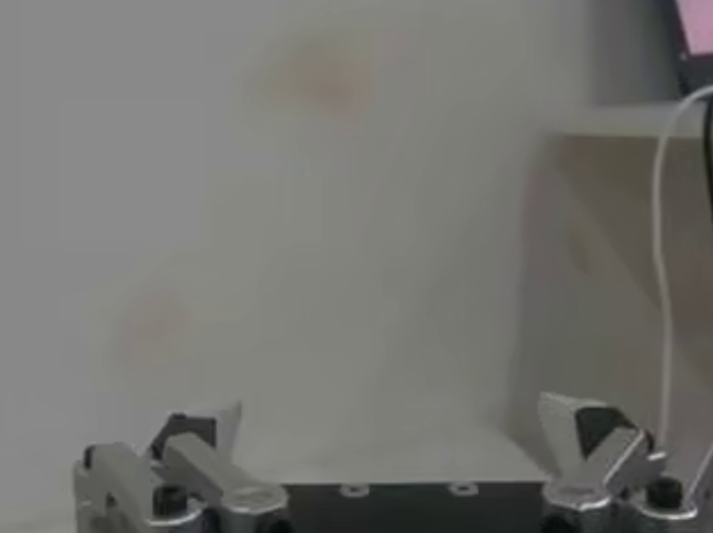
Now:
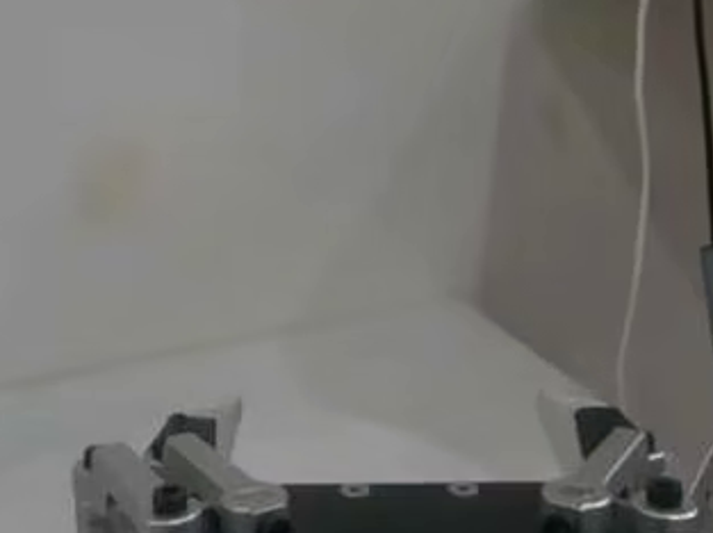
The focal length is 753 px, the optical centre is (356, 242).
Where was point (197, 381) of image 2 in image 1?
hidden
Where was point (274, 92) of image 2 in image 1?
[307, 234]
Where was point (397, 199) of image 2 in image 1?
[426, 331]
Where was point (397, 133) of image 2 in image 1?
[425, 268]
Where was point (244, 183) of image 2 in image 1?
[279, 321]
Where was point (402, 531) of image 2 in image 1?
on the gripper
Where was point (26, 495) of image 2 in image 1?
out of view
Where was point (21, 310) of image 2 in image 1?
[66, 450]
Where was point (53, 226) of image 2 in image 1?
[97, 368]
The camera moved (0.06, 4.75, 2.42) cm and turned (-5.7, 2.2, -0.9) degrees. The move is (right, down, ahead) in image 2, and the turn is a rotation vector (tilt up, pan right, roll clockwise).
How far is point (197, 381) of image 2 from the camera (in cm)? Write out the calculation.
In image 1: hidden, so can't triangulate
Depth by eye ≈ 54.1 cm
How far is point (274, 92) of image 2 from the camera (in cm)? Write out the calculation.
In image 1: (307, 234)
Lens distortion: small
With the camera's turn undone = (307, 234) rotated by (5.7, -2.2, 0.9) degrees = (278, 158)
Parallax in y = 158 − 92 = 66 px
Pixels from centre = 158 − 242 = -84 px
Depth = (focal length × move down − pixels from centre × move ahead) / parallax = (753 × 4.75 − (-84) × 2.42) / 66 = (3576.75 − (-203.28)) / 66 = 3780.03 / 66 = 57.3 cm
